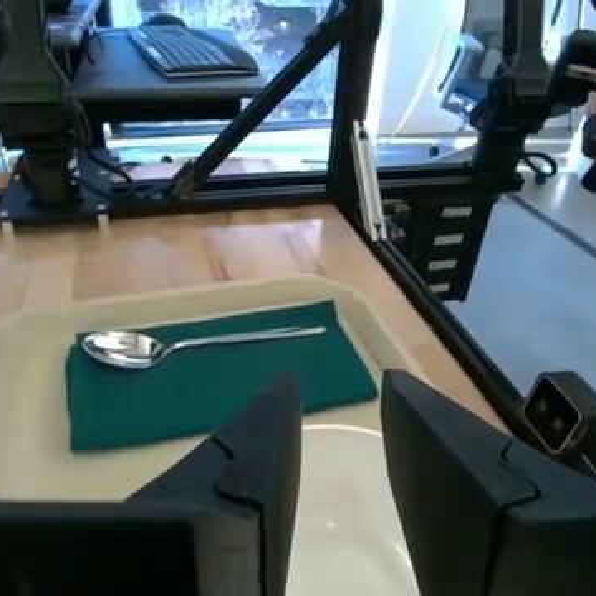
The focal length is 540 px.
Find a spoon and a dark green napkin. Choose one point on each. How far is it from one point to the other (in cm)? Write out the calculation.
Spoon: pixel (120, 348), depth ≈ 43.1 cm
Dark green napkin: pixel (164, 403), depth ≈ 40.4 cm
Offset in the image plane ≈ 5.7 cm
Depth offset = 43.1 - 40.4 = 2.7 cm
Total distance = √(offset in the image plane² + depth offset²) = √(5.7² + 2.7²) = 6.3 cm
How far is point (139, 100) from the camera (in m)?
0.895
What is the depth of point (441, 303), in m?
0.527
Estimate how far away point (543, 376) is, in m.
0.373
